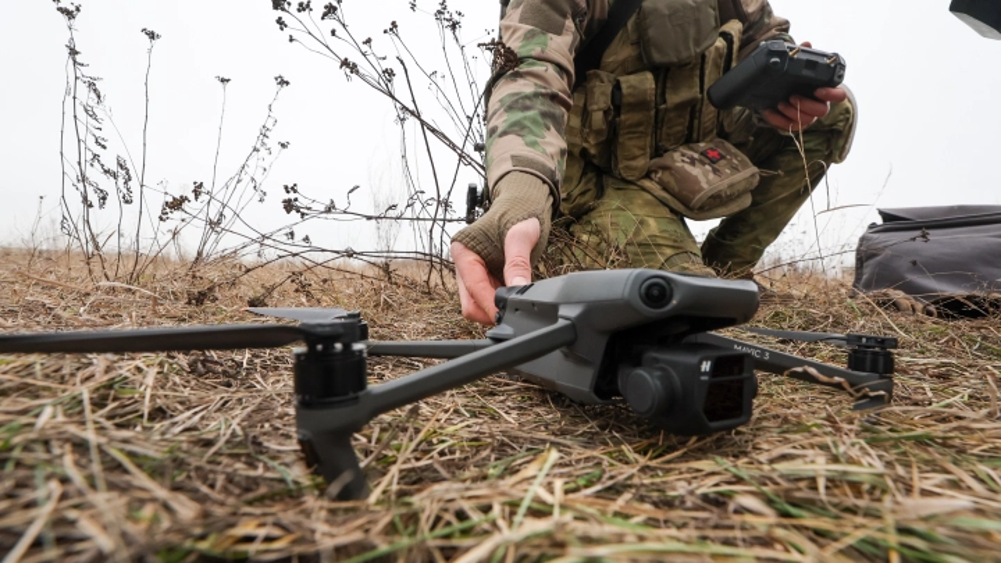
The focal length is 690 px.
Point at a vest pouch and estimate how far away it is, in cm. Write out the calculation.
Position in the image: (702, 180)
Edge pixels: (640, 182), (758, 180)
Apparent size = √((758 − 640)² + (182 − 180)²) = 118 px
Physical size ≈ 17.6 cm
Distance from the camera = focal length × physical size / apparent size = 690 × 17.6 / 118 = 102.9 cm
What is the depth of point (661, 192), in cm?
102.8
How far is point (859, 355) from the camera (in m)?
0.47
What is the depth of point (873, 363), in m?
0.46
